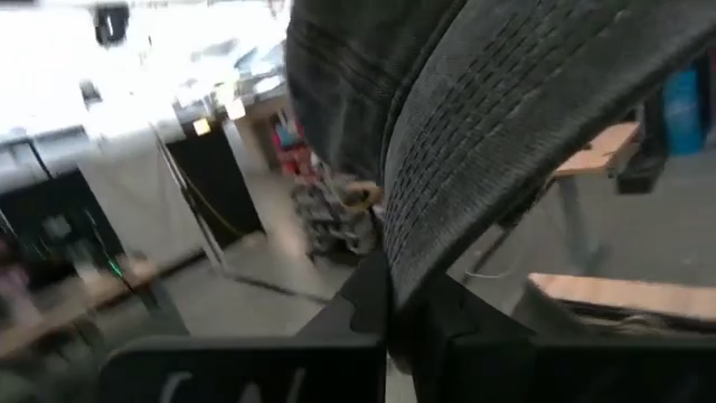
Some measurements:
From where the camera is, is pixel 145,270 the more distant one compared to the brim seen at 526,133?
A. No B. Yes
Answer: B
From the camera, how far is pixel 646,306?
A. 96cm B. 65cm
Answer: B
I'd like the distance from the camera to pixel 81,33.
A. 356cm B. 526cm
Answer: A
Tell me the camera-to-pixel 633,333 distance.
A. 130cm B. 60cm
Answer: B
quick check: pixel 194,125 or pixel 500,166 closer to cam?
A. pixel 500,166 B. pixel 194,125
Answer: A
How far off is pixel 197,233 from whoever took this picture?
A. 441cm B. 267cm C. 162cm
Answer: A
